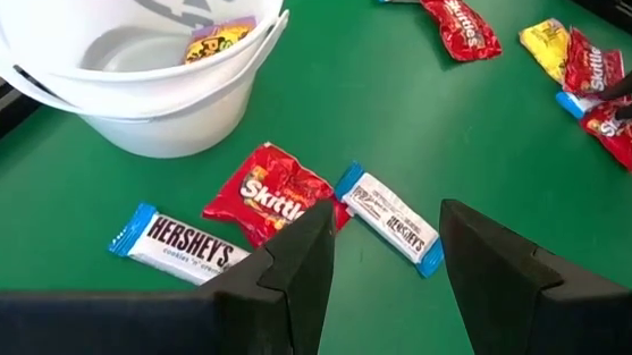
Query: To move the yellow packet at [217, 40] away from the middle of the image, do I slide it left or right?
Result: left
Query: Swinging the camera left or right would put the white bucket at [142, 50] farther from the centre of view. Which is it?
Result: right
Query: To back off from the yellow packet at [217, 40], should the gripper head right or left in the camera's view?
Result: right
